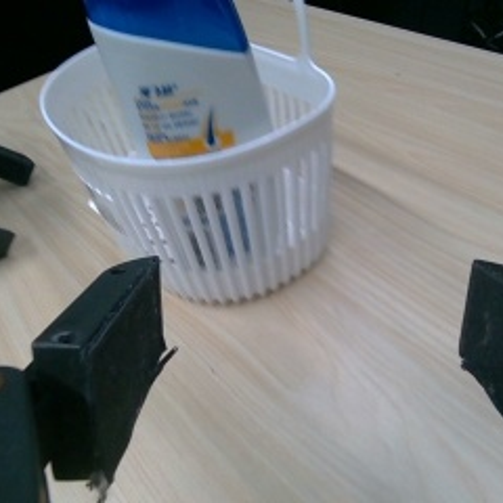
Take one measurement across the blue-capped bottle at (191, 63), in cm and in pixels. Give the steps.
True size ≈ 5.2 cm
Endpoints: (113, 86), (248, 48)
Size in the image = sqrt((248 - 113)^2 + (86 - 48)^2) = 140 px
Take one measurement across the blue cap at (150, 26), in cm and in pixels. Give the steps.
True size ≈ 4.8 cm
Endpoints: (101, 26), (242, 26)
Size in the image = 242 - 101 = 141 px
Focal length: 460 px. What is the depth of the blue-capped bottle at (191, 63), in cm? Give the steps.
Distance from the camera = focal length * true size / size in the image = 460 * 5.2 / 140 = 17.1 cm
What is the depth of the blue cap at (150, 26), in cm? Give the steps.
Distance from the camera = focal length * true size / size in the image = 460 * 4.8 / 141 = 15.7 cm
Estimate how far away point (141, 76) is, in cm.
16.3
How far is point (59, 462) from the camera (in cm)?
6.8
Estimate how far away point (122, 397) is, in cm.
7.7
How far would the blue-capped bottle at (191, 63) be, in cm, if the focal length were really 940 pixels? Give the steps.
Distance from the camera = focal length * true size / size in the image = 940 * 5.2 / 140 = 34.9 cm
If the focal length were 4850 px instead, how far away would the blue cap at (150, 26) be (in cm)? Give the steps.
Distance from the camera = focal length * true size / size in the image = 4850 * 4.8 / 141 = 165.1 cm
